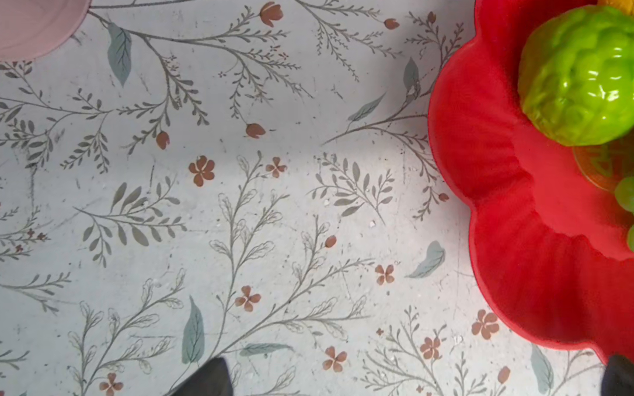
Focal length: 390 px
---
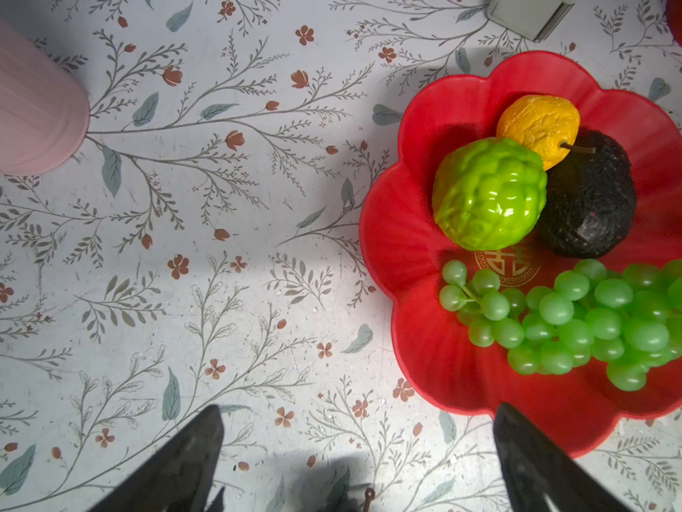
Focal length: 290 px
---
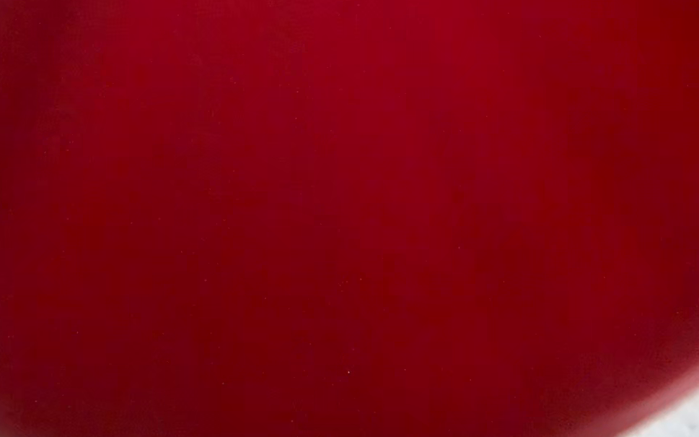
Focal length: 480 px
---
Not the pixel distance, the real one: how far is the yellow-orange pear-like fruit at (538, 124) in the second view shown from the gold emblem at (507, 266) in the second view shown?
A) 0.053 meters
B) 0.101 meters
B)
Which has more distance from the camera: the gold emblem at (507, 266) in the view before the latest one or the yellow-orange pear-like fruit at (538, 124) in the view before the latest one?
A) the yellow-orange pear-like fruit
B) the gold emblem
B)
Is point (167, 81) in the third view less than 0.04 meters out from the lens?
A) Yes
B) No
B)
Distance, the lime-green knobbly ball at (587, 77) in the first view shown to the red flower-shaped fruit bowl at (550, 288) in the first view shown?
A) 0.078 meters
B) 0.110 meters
B)
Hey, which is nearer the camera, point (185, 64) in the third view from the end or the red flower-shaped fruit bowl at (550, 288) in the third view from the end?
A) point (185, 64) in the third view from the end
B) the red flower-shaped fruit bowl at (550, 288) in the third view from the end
B)
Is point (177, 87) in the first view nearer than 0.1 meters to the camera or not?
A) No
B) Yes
A)
